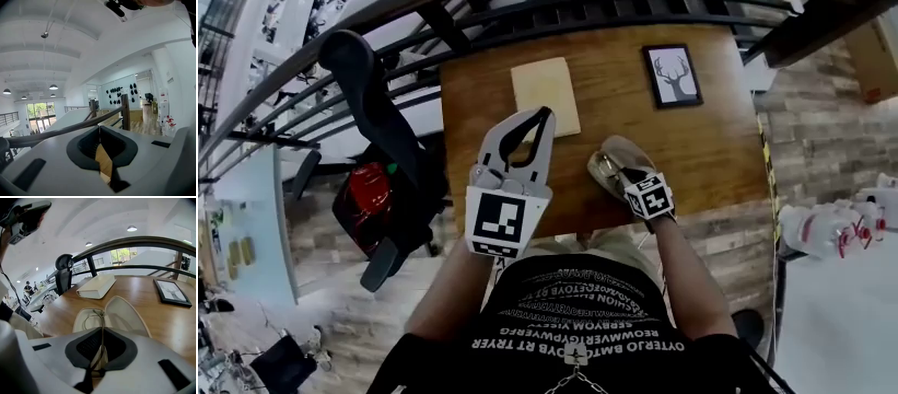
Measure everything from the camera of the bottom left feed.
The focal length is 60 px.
depth of the surface at (62,298)
Tell me briefly. Answer: Approximately 400 mm.
So how far away from us is the surface at (52,321) in this picture? Answer in a sentence. Answer: The camera is 233 mm from the surface at (52,321).
how far is the surface at (155,316) from the surface at (62,298) in real life
Tell me briefly. Answer: Around 521 mm, point to point.
how much farther is the surface at (58,280) compared to the surface at (155,301)
Answer in a sentence. Answer: I'd say 321 mm.
When you look at this photo, can you tell me which of the two, the surface at (155,282) or the surface at (155,316), is positioned farther away from the camera that took it? Answer in a sentence. Answer: It's the surface at (155,282).
